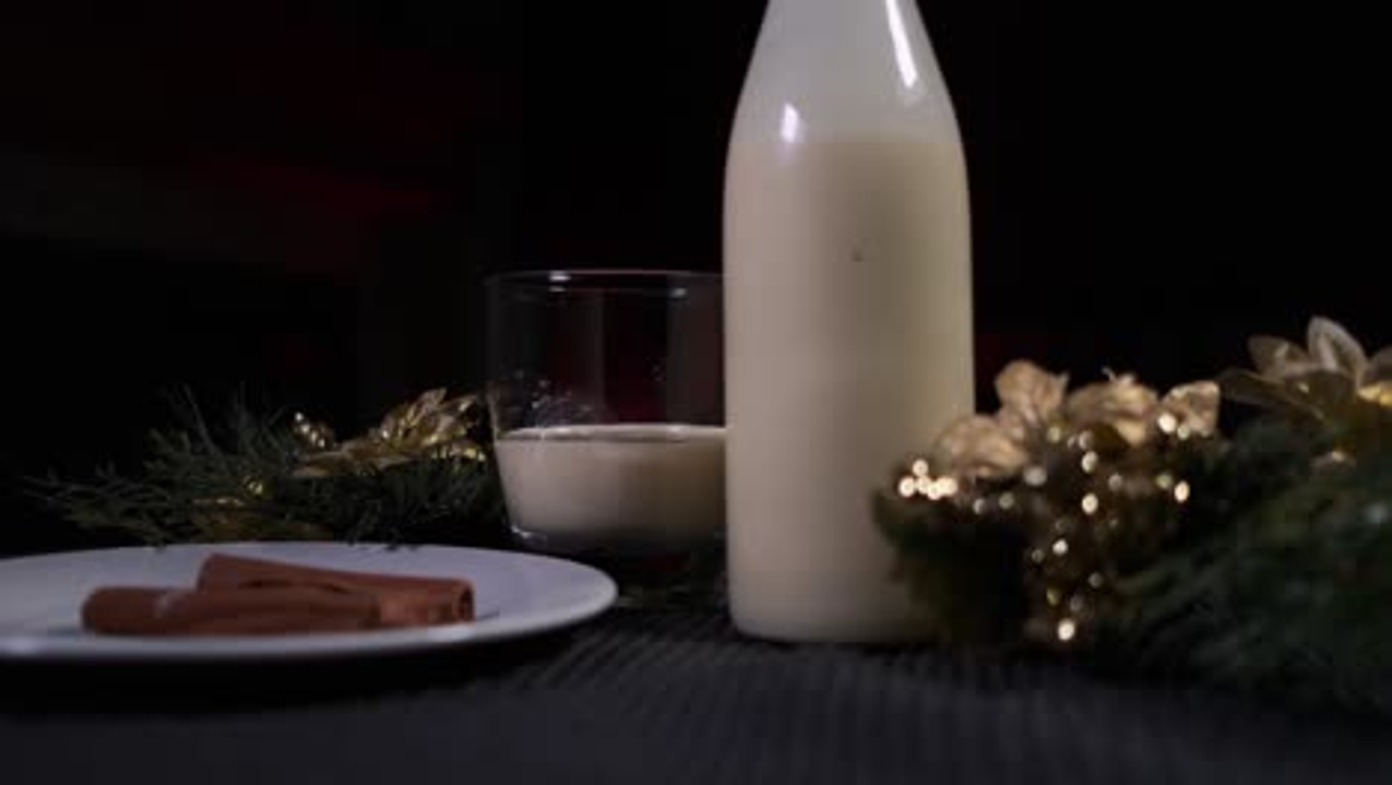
Prompt: Which is farther away in this picture, the glass rim at [605, 280] or the gold ornament at [1063, 486]?
A) the gold ornament B) the glass rim
Response: B)

Prompt: Could you figure out which of pixel [1271, 441] and pixel [685, 414] is farther away?
A) pixel [685, 414] B) pixel [1271, 441]
Response: A)

Prompt: Tell me how far into the scene the pine garland at [284, 489] sits, measured from the camera.
A) 16.5 in B) 35.9 in C) 78.0 in
Response: B)

Prompt: Range to pixel [822, 468]?
A) 28.9 in B) 53.3 in C) 15.6 in D) 98.3 in
Response: A)

